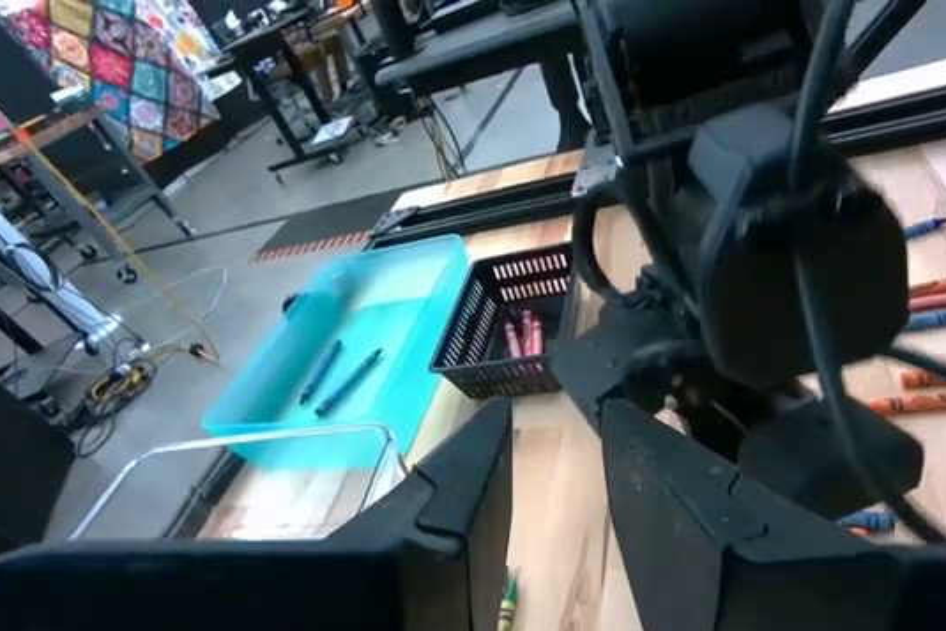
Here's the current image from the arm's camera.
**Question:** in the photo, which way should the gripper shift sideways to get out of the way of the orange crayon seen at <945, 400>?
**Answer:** Left

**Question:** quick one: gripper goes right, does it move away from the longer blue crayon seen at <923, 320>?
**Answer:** No

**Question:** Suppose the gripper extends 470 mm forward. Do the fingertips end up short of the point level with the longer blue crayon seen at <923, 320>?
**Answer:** No

